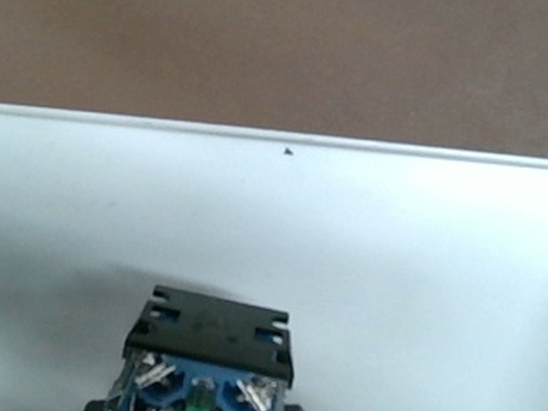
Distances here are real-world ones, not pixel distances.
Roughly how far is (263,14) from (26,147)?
0.752 ft

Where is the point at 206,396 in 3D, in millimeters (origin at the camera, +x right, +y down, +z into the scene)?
(-14, 39, 135)

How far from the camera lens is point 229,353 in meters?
0.141

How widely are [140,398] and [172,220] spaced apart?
0.239ft

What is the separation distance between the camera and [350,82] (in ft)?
1.296

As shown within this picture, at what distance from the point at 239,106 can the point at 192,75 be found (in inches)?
1.33

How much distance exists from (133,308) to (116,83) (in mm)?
226

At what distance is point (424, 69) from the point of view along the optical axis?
39.3 cm

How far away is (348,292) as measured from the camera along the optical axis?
0.201 m

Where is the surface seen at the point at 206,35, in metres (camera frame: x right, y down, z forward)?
(-0.041, -0.101, 0.396)

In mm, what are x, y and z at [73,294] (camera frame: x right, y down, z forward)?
(-63, 28, 208)

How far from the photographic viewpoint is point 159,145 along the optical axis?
19.3 cm

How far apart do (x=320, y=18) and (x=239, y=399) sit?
0.981 feet

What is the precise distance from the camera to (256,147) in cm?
19.1

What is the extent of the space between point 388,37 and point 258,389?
0.298 m

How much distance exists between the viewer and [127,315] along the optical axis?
20.7 cm

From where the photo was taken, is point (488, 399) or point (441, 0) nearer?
point (488, 399)

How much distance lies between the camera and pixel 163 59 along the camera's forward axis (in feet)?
1.305

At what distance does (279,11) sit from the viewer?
15.49 inches

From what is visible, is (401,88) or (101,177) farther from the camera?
(401,88)

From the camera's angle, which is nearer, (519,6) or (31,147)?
(31,147)
